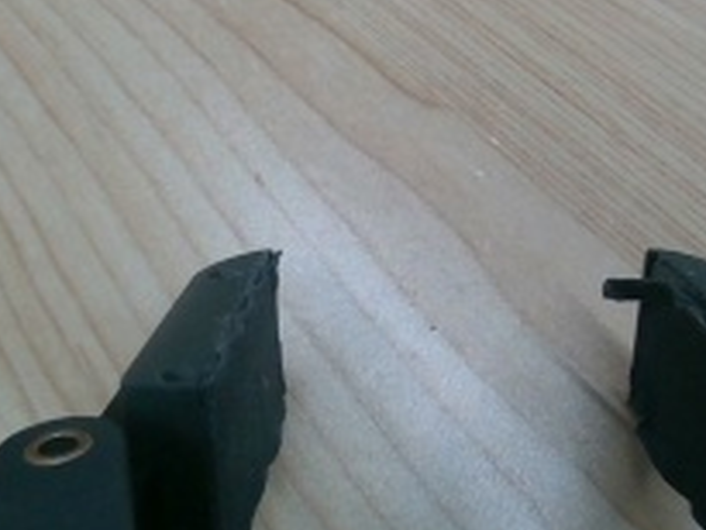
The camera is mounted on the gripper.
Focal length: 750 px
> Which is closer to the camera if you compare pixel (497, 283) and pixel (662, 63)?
That's pixel (497, 283).
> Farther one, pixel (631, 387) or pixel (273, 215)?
Pixel (273, 215) is the more distant one.
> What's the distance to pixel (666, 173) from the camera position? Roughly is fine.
Its depth is about 13 cm.
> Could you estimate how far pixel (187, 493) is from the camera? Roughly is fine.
Maybe 7 cm.
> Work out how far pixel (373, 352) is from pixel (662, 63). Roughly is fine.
Just about 8 cm.
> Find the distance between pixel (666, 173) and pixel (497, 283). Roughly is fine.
It's about 4 cm.
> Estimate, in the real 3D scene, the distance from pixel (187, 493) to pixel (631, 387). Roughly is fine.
About 7 cm apart.
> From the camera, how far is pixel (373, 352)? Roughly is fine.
I'd say 11 cm.
